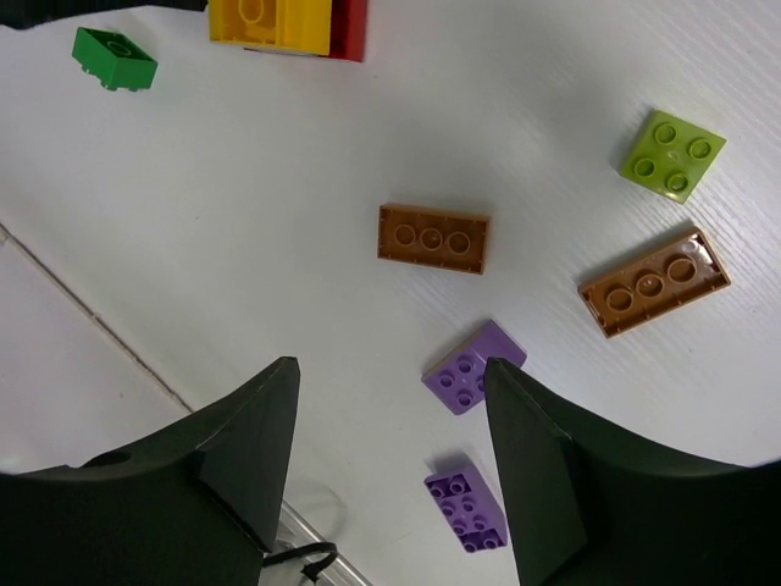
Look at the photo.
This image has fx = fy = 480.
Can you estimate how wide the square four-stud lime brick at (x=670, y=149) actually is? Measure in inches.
I'd put it at 1.3 in.
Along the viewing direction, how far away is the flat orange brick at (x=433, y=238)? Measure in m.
Around 0.277 m.
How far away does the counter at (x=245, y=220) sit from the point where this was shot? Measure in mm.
323 mm or so.
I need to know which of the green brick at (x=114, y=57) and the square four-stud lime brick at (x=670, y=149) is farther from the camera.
The green brick is the more distant one.
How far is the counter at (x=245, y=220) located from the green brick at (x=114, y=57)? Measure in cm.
Straight line: 11.8 cm.
